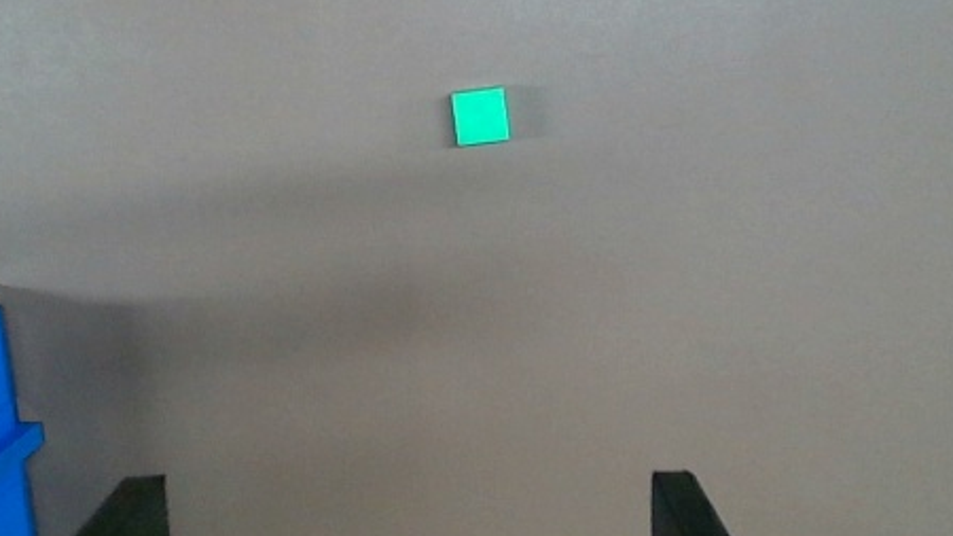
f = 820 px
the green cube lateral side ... right
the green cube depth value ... 56 centimeters
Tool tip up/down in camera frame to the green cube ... up
